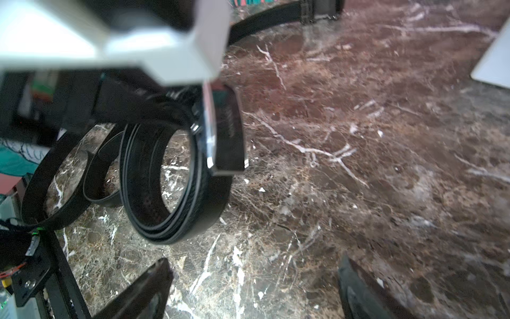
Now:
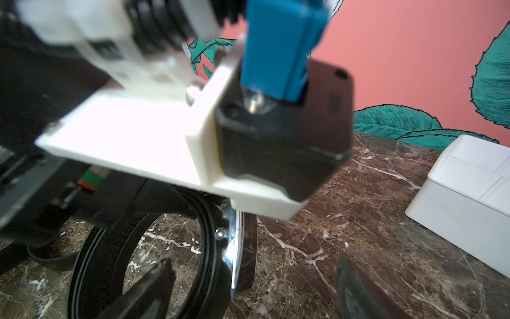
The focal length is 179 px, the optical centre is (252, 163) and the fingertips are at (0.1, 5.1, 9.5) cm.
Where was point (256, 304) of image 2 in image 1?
[278, 207]
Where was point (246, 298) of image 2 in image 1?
[269, 203]
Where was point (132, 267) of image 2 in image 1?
[165, 195]
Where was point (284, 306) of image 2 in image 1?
[307, 205]
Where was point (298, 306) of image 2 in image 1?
[323, 203]
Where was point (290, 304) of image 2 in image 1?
[313, 202]
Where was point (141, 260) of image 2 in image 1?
[171, 188]
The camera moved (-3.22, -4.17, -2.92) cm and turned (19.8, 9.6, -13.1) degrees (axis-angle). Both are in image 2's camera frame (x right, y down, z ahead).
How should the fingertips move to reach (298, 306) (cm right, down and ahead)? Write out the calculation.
Same point in image 1: (323, 203)
Lens distortion: small, but non-square pixels can throw off triangulation
Estimated depth ≈ 21.6 cm
Right of the camera ≈ 5.6 cm
Down from the camera ≈ 16.2 cm
Offset = (right, down, depth) − fingertips = (5.6, 16.2, 21.6) − (0.1, 5.1, 9.5) = (5.5, 11.1, 12.1) cm
Would closing now pinch that exact spot? no
